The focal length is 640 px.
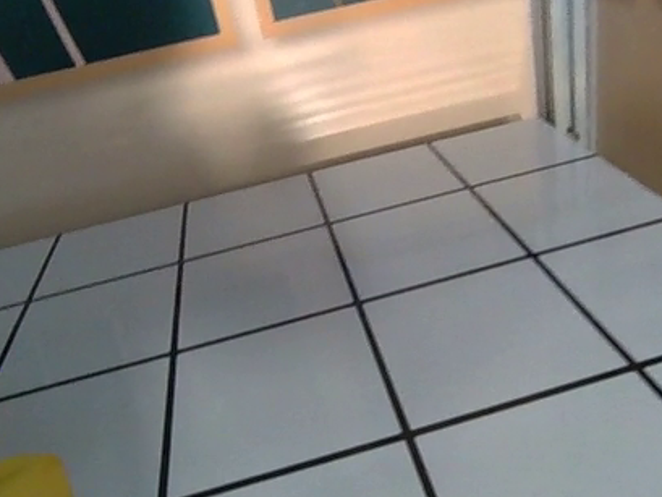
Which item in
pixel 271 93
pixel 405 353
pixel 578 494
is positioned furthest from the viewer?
pixel 271 93

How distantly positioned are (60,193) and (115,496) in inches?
13.05

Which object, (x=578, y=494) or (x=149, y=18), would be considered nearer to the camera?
(x=578, y=494)

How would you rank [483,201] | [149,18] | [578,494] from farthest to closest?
[149,18] > [483,201] > [578,494]

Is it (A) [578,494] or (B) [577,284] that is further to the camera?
(B) [577,284]

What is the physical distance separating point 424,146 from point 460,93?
6.7 centimetres

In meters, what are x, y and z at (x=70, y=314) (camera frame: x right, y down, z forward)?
(-0.157, 0.040, 0.394)

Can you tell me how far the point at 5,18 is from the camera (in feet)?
1.554

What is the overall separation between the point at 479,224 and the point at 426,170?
0.098 meters

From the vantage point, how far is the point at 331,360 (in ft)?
1.004

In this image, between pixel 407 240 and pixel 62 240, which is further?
pixel 62 240

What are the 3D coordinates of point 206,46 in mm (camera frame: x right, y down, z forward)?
(-96, -157, 501)

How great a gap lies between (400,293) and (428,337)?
0.138 feet

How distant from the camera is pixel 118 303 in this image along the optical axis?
396 mm

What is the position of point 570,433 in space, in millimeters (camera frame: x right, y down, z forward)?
(91, 70, 238)

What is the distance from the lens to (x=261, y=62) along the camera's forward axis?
0.512 metres

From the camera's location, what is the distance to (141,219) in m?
0.501

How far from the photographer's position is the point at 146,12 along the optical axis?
486 mm

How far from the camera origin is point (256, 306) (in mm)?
361

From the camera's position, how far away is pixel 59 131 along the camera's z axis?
0.510 metres

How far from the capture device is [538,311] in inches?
12.02

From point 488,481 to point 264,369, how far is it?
0.124m

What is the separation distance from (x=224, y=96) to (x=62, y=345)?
242mm
